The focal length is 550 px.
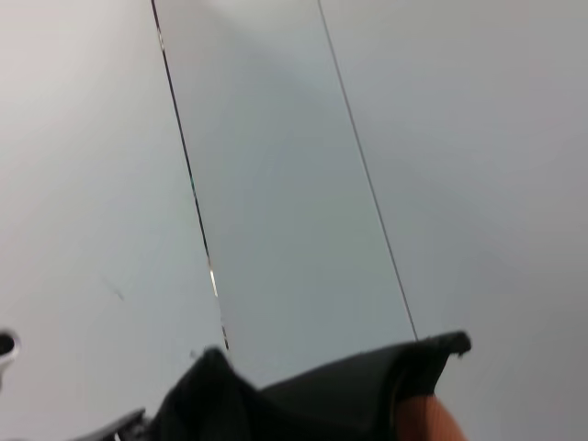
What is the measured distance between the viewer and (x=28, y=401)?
0.762 metres

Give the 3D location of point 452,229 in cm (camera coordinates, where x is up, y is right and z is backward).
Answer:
(-0.8, 16.9, -61.9)

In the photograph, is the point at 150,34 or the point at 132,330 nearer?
the point at 132,330

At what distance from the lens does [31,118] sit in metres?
0.880

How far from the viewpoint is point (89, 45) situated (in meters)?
0.976

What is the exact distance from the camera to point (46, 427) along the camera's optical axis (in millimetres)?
766

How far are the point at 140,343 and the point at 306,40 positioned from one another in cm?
52.3

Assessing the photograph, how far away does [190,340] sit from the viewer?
0.925m

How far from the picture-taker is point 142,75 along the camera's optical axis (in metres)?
1.022

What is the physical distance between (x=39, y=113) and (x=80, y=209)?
0.547 ft

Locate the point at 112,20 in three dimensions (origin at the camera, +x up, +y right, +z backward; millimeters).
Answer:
(365, -340, -1019)

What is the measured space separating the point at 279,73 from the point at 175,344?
46.1 centimetres

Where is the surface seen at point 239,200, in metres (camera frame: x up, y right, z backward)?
(0.035, -0.101, -0.919)

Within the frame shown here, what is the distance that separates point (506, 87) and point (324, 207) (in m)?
0.290

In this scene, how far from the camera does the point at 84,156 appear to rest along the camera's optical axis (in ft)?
2.991

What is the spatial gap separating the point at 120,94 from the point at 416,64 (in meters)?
0.563

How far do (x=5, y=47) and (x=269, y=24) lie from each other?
0.422 m

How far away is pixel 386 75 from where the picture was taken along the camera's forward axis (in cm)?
68.4

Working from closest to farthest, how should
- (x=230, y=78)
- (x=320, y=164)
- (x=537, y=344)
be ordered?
1. (x=537, y=344)
2. (x=320, y=164)
3. (x=230, y=78)

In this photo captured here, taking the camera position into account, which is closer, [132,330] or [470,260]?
[470,260]

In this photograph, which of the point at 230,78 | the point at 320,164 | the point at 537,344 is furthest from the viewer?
the point at 230,78

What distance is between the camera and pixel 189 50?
102.1 cm

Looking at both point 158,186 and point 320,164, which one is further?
point 158,186
